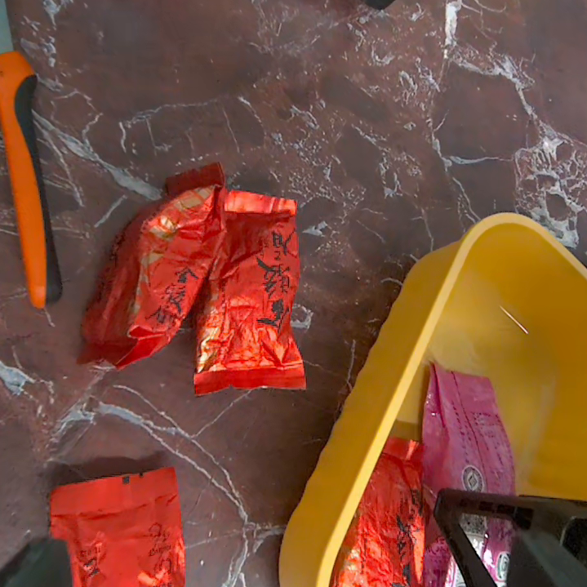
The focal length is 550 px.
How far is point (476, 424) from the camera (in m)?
0.315
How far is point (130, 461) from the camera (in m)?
0.261
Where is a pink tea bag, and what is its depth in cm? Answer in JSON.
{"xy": [465, 451], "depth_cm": 30.1}
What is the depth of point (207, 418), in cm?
28.0
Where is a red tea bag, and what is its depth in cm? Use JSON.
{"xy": [248, 353], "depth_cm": 26.3}
